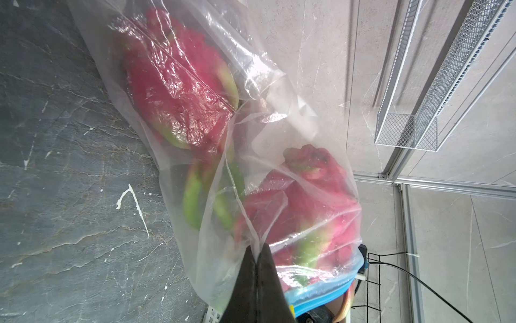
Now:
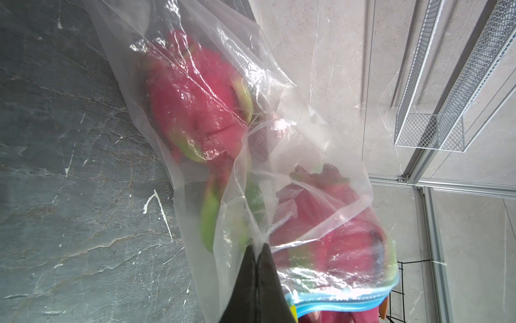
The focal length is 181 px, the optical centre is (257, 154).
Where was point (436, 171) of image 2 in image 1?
[413, 169]
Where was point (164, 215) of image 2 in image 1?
[139, 211]
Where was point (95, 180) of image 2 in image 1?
[60, 173]
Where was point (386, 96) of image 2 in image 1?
[369, 96]
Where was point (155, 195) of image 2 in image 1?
[129, 190]
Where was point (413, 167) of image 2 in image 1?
[392, 165]
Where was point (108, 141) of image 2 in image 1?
[75, 132]
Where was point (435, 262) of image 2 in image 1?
[409, 254]
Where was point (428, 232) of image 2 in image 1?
[404, 227]
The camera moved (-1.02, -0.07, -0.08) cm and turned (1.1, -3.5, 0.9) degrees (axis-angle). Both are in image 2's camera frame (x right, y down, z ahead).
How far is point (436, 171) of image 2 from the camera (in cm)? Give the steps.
Same point in image 1: (413, 169)
Lens distortion: small
Corrected for the turn = (413, 169) rotated by (-1.1, 3.5, -0.9) degrees = (434, 171)
Disparity in x = 434 − 436 = -2 px, too small to triangulate
Depth by eye ≈ 68.8 cm
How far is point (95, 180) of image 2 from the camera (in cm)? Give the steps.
Same point in image 1: (60, 173)
Lens distortion: small
Corrected for the turn = (60, 173) rotated by (-1.1, 3.5, -0.9) degrees = (83, 178)
Disparity in x = 83 − 95 = -12 px
Pixels from centre = 83 − 257 = -174 px
Depth = (focal length × move right − pixels from centre × move ahead) ÷ disparity = (181 × (-1.02) − (-174) × (-0.08)) ÷ (-12) = (-184.62 − 13.92) ÷ (-12) = -198.54 ÷ (-12) = 16.5 cm
